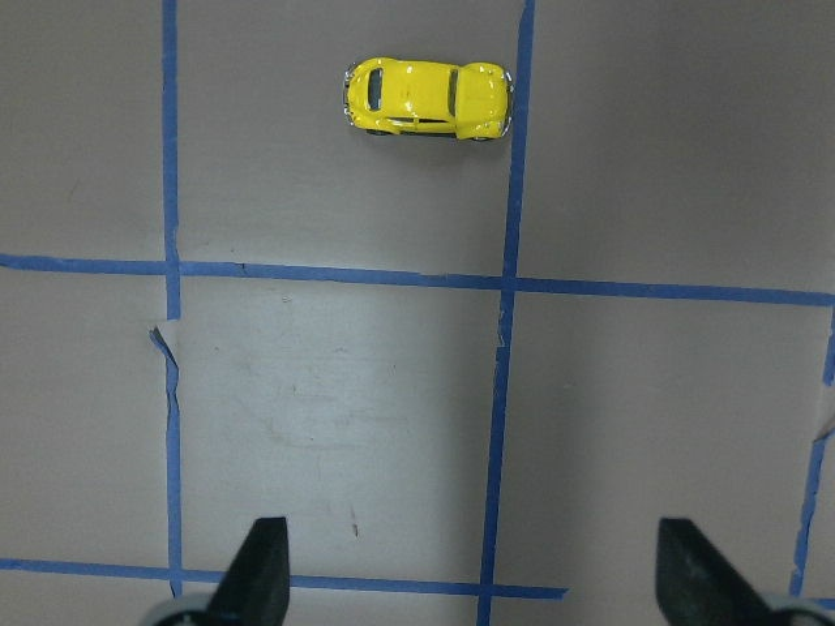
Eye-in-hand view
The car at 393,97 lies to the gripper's left.
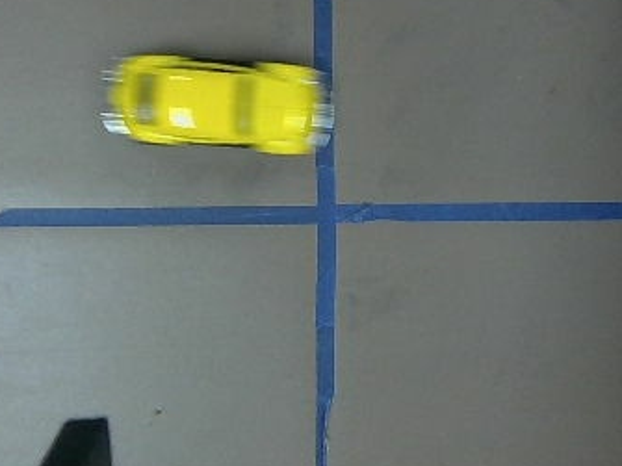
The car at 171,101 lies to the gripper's left.
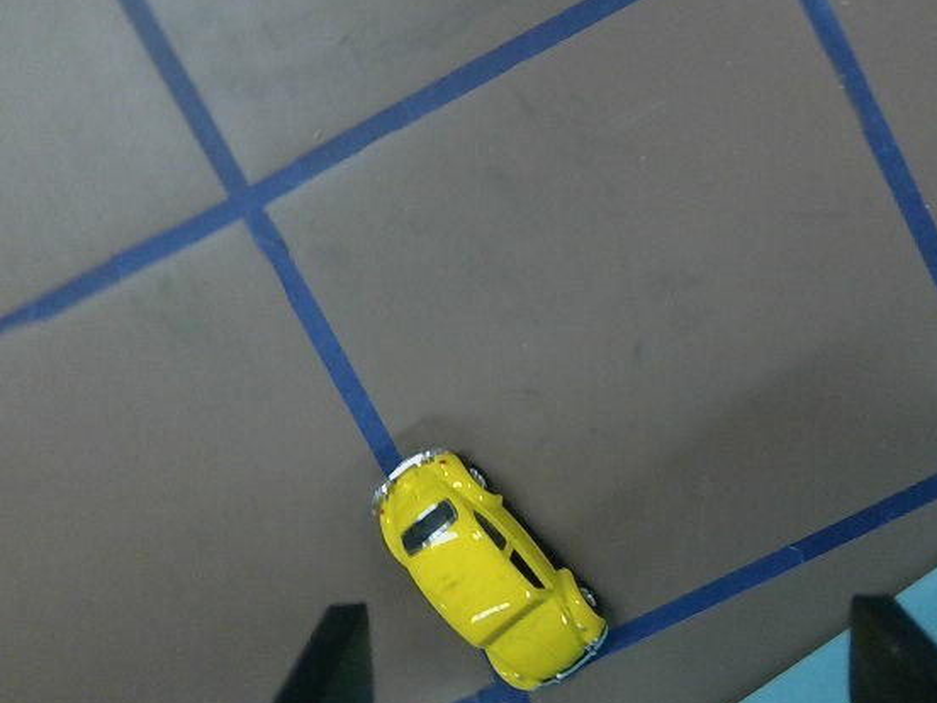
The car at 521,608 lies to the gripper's left.
